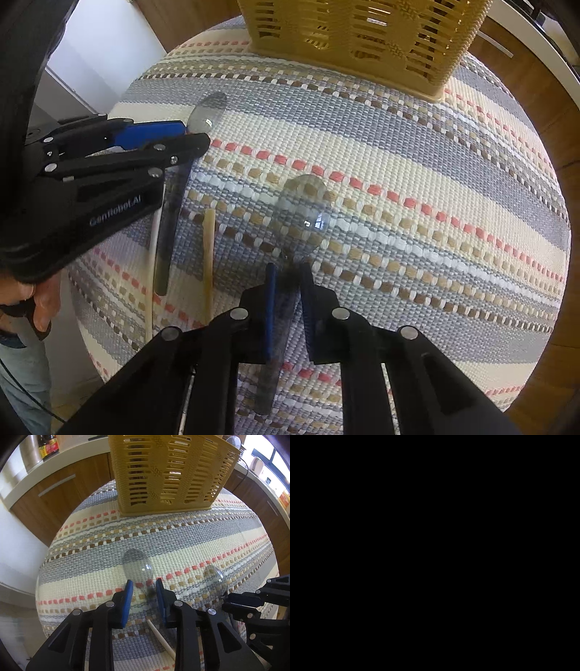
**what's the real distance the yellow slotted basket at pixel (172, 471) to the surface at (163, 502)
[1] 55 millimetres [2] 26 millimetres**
1

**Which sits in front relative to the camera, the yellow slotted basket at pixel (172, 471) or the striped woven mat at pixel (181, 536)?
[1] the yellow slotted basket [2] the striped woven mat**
1

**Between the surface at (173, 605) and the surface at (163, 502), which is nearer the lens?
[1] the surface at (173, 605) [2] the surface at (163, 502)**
1

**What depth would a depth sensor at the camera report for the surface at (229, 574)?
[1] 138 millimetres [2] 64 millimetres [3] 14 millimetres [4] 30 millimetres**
1

